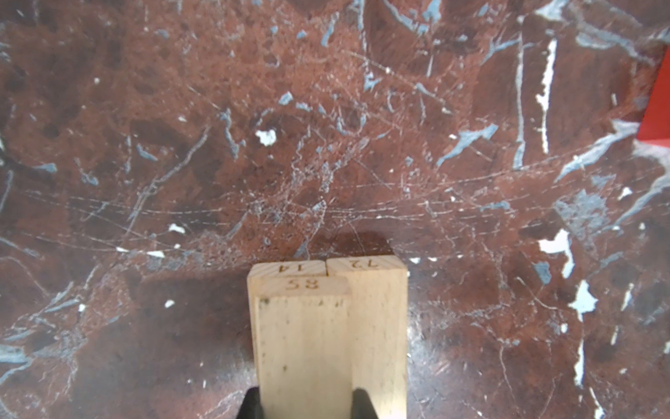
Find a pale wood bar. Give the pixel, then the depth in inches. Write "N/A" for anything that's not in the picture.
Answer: column 308, row 339, 3.1 inches
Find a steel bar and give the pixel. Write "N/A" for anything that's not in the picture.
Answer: N/A
